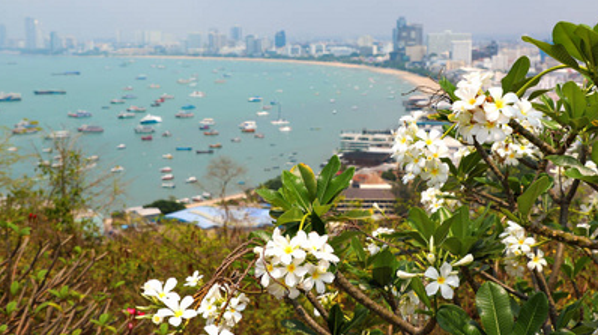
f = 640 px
Input: How far off is the green leaf at column 495, row 314 from whoever took this picture?
Output: 1.39 meters
Input: What's the camera's distance to the flower cluster at column 209, row 310?
Output: 1.40 meters
